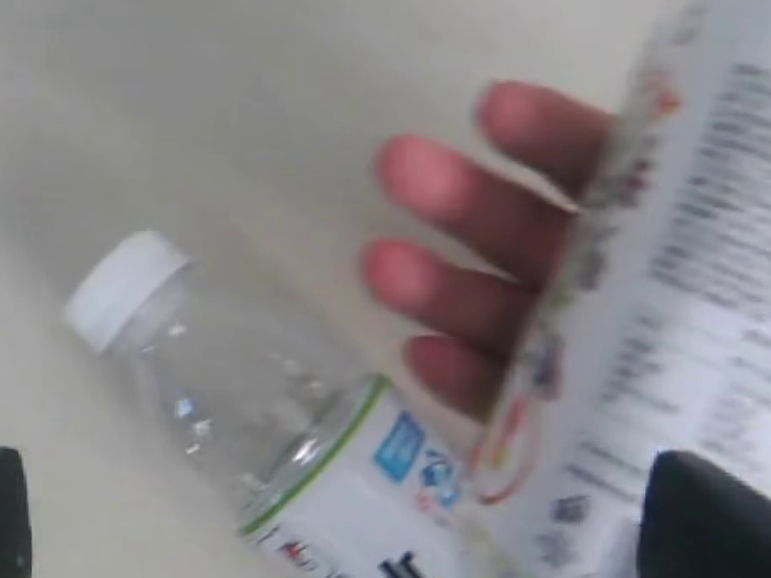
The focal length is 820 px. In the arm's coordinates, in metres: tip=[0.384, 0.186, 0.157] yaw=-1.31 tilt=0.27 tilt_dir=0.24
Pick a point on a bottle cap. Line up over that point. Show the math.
Bottle cap: at (148, 253)
Spot straight below the gripper: (327, 327)
Error right in the image ≈ -0.057 m
Error up in the image ≈ 0.029 m
Image right, in the arm's axes = (cos(yaw), sin(yaw)) = (cos(-1.31), sin(-1.31)) = (0.258, -0.966)
Image up, in the arm's axes = (-sin(yaw), cos(yaw)) = (0.966, 0.258)
Move = error right × image right + error up × image up = -0.057 × (0.258, -0.966) + 0.029 × (0.966, 0.258) = (0.013, 0.063) m
Target = tip + move = (0.384, 0.186) + (0.013, 0.063) = (0.397, 0.249) m
Distance to move = √(0.013² + 0.063²) = 0.064 m
Lined up before moving (within 0.02 m)? 0.064 ≥ 0.02, so no
